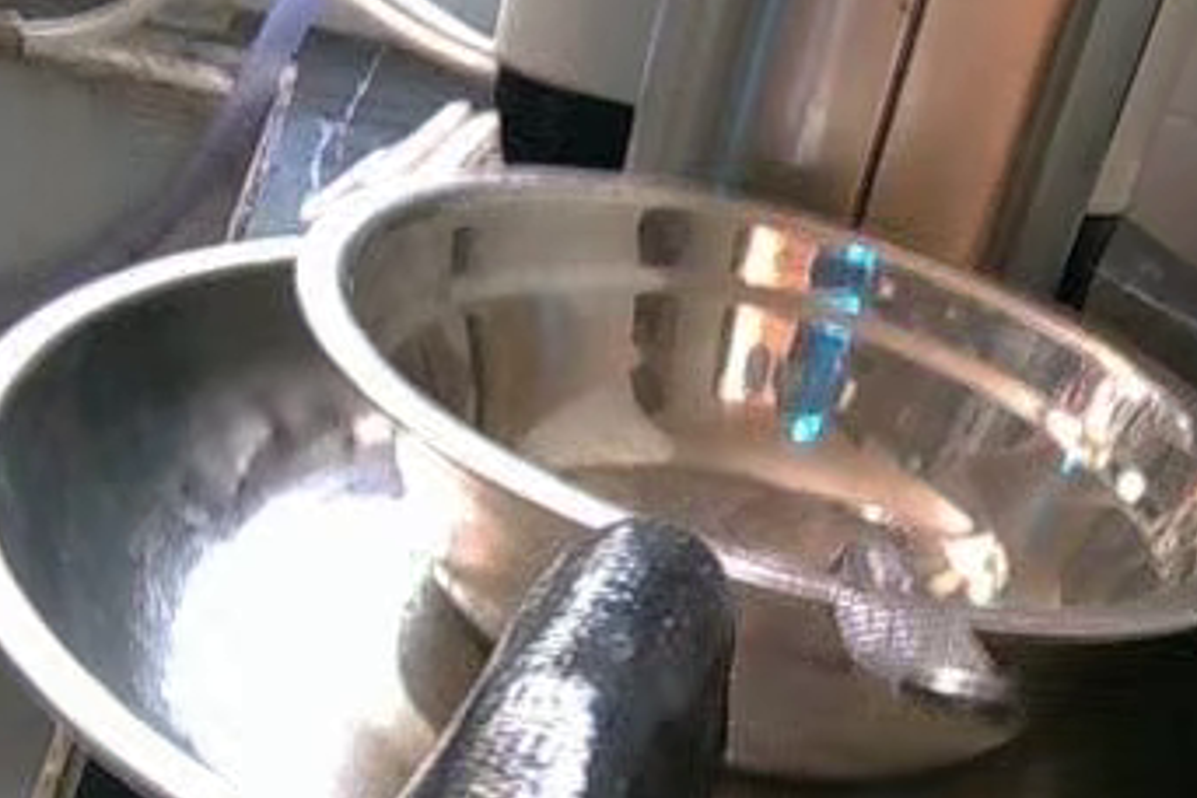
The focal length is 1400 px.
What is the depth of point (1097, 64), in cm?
32.2
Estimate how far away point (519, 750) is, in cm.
6.7
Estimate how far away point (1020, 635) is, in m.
0.164
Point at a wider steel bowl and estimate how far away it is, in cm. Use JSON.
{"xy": [953, 498], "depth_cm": 25.5}
